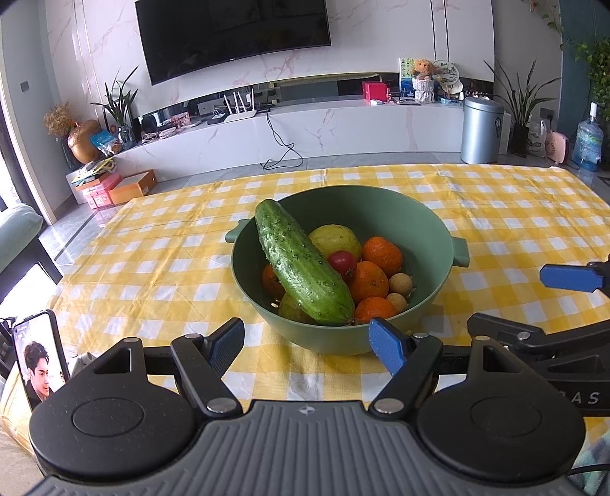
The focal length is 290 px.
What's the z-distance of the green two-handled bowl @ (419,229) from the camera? The green two-handled bowl @ (419,229) sits about 0.282 meters away.
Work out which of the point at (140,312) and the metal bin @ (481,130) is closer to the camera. Pretty sure it's the point at (140,312).
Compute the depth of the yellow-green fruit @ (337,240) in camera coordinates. I'd estimate 0.283 meters.
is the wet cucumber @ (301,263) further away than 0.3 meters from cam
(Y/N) N
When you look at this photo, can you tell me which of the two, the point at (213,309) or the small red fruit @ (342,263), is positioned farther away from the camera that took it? That would be the point at (213,309).
